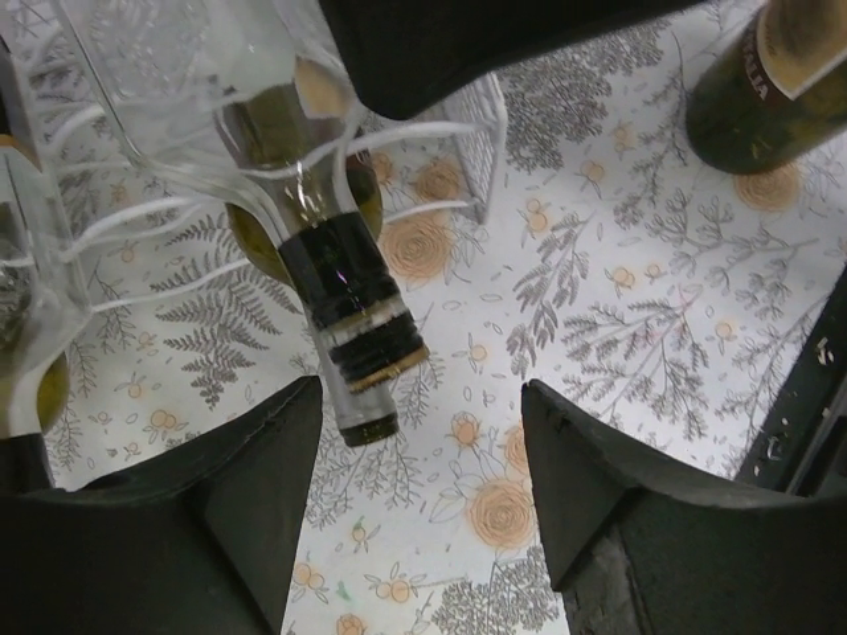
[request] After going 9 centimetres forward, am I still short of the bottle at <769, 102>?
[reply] yes
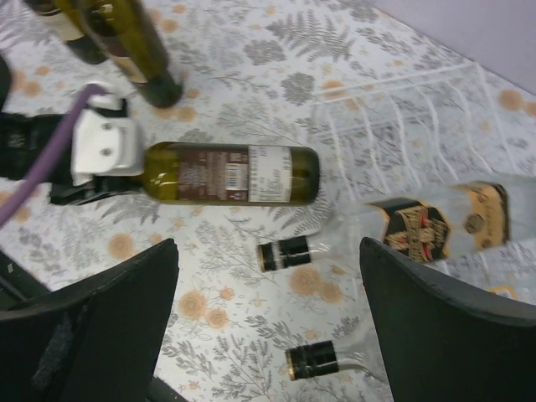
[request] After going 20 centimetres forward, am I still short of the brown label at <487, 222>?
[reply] no
